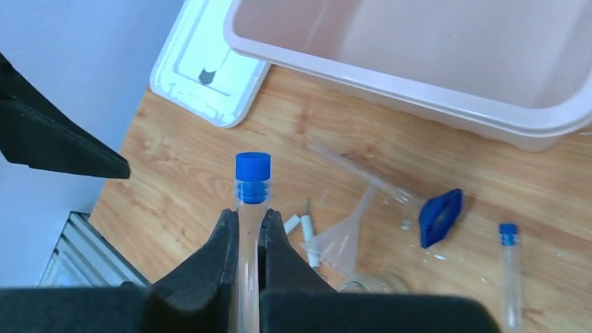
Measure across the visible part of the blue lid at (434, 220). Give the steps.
True size: about 5.2 cm
Edge pixels: (421, 240), (457, 188)
Size in the image = sqrt((457 - 421)^2 + (240 - 188)^2) = 63 px
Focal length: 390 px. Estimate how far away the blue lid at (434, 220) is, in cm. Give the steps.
Distance = focal length * true size / size in the image = 390 * 5.2 / 63 = 32.2 cm
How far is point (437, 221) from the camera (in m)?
0.32
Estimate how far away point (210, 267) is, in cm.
9.0
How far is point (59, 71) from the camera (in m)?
0.60
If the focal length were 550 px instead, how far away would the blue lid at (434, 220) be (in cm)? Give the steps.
Distance = focal length * true size / size in the image = 550 * 5.2 / 63 = 45.4 cm
